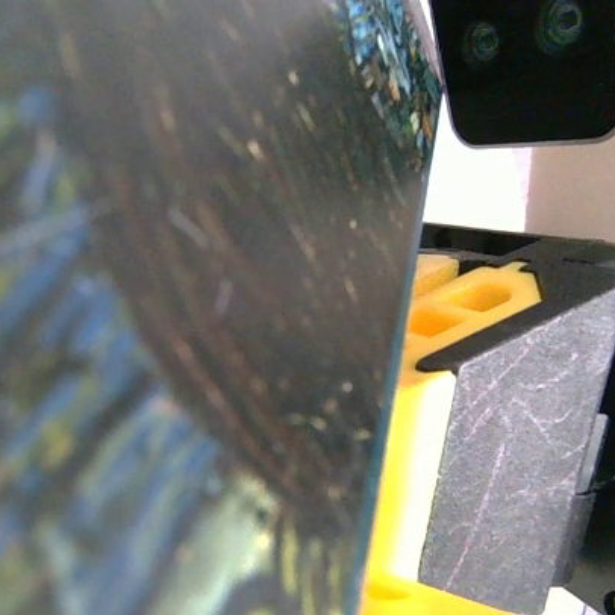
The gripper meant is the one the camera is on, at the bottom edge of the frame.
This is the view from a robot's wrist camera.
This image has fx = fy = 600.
Prompt: how much do i slide the jaws over and up or down so they're lined up on the box at (53, 380)
In inches, please. No need to be exact.
Response: left by 0 / up by 2

